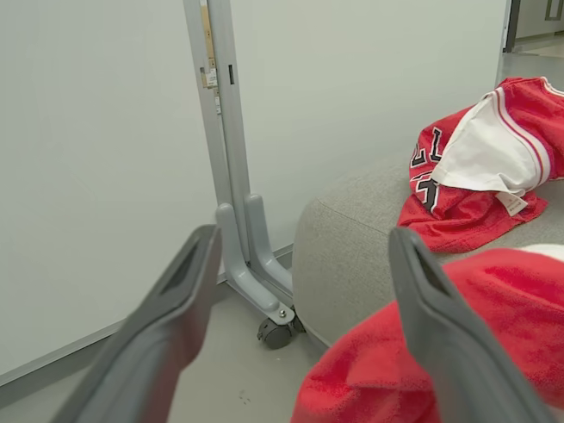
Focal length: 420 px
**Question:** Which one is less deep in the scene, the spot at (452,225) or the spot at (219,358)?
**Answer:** The spot at (452,225) is closest.

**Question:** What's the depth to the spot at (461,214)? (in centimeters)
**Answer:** Looks like 46.9 cm.

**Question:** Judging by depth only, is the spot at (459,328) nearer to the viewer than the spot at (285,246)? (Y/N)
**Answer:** Y

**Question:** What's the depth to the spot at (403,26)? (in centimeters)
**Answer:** Maybe 100.2 cm.

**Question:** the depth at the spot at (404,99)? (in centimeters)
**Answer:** 108.4 cm.

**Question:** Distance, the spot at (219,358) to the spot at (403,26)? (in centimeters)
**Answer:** Best guess: 85.7 cm.

